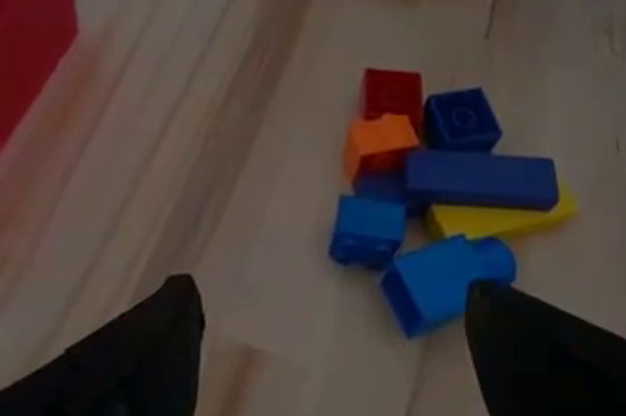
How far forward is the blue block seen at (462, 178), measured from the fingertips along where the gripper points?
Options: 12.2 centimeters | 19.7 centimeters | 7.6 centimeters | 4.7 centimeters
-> 19.7 centimeters
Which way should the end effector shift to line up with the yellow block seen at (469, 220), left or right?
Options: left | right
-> right
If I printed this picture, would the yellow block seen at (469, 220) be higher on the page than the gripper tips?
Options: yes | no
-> yes
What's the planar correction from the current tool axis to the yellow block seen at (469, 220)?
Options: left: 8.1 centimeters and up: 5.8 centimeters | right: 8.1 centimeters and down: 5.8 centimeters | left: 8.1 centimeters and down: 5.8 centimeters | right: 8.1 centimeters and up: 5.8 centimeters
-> right: 8.1 centimeters and down: 5.8 centimeters
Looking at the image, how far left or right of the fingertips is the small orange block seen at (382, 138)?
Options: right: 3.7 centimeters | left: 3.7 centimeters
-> right: 3.7 centimeters
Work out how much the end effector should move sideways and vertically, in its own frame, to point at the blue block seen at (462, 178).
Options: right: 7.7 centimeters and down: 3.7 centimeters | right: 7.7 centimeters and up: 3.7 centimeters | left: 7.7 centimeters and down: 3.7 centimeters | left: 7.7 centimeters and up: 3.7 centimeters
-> right: 7.7 centimeters and down: 3.7 centimeters
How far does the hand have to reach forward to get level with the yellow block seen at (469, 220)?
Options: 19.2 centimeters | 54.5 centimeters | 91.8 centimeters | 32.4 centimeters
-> 19.2 centimeters
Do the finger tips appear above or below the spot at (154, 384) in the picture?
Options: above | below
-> above
